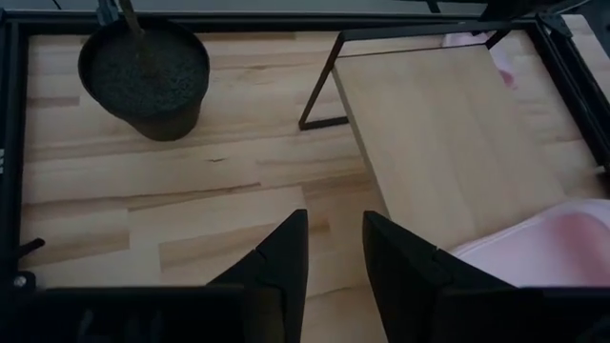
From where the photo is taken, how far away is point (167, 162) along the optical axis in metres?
0.374

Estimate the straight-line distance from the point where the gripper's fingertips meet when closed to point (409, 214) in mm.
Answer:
169

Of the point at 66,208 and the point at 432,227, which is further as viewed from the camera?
the point at 66,208

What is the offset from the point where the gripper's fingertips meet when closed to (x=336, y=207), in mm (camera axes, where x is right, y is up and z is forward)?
(29, -24, 294)

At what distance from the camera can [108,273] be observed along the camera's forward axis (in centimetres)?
32.1

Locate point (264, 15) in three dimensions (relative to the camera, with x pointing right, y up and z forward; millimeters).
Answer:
(-66, 246, 475)

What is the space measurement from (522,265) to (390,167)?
143 mm

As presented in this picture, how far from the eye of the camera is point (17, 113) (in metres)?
0.344

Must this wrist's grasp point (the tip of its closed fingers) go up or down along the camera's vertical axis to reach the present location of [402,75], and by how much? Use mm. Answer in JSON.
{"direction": "up", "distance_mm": 118}

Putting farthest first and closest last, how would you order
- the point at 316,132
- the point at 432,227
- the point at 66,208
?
1. the point at 316,132
2. the point at 66,208
3. the point at 432,227

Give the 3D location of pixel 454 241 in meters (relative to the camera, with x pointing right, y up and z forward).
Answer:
(0.125, -0.057, 0.260)

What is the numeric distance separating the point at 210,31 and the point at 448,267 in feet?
1.603

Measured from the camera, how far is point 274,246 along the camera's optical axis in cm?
7.6

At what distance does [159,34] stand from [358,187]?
29.8cm

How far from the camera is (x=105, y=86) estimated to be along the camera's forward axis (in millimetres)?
297

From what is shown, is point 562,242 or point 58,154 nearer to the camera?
point 562,242

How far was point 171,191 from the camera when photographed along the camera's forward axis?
364mm

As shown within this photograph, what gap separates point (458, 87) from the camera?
0.319 m

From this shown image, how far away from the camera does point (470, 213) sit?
273 mm

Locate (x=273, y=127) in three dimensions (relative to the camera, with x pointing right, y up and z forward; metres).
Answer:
(-0.046, 0.065, 0.422)

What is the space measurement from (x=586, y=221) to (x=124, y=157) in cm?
46.3

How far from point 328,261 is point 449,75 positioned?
0.250 metres

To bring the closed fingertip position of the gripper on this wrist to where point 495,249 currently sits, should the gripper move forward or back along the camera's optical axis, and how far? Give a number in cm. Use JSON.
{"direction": "forward", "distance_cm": 15.4}

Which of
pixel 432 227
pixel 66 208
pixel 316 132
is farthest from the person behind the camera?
pixel 316 132

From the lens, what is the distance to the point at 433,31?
33.0 centimetres

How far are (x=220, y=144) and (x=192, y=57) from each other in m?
0.111

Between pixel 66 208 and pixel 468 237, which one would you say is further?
pixel 66 208
